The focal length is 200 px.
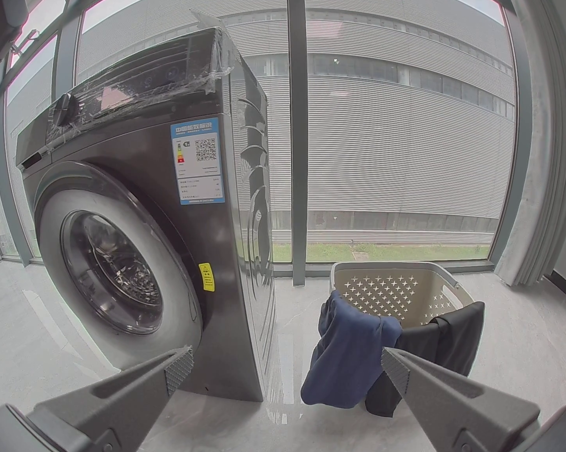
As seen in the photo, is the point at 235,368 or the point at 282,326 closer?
the point at 235,368

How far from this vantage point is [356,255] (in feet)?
3.85

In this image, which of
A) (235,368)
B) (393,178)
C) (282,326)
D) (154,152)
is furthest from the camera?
(393,178)

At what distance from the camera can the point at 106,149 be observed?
244 mm

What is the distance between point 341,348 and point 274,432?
342 millimetres

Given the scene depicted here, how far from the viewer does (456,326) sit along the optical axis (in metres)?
0.33

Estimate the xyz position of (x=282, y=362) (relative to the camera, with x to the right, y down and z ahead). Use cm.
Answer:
(-0.3, 47.8, 62.3)

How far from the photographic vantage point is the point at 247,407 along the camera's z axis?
1.517ft

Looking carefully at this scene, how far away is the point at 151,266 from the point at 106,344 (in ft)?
1.63

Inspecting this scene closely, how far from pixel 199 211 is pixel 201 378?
0.47 metres

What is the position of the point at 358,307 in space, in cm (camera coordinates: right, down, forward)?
(26.3, 27.5, 64.3)

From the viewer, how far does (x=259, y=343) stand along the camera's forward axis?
1.454 feet

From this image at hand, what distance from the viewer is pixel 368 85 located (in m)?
0.86

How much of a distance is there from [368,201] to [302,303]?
0.64 meters

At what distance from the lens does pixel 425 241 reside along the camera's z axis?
44.12 inches

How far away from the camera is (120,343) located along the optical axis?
385 millimetres

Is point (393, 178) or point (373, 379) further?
point (393, 178)

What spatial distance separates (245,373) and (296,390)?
236 millimetres

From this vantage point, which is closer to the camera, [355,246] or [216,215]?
[216,215]

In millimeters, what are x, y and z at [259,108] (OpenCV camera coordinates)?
(-54, -280, 454)

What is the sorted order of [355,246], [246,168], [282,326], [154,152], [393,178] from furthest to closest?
[355,246] → [393,178] → [282,326] → [246,168] → [154,152]

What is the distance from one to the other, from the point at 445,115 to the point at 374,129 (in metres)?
0.45

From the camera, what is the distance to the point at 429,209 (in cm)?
105.3
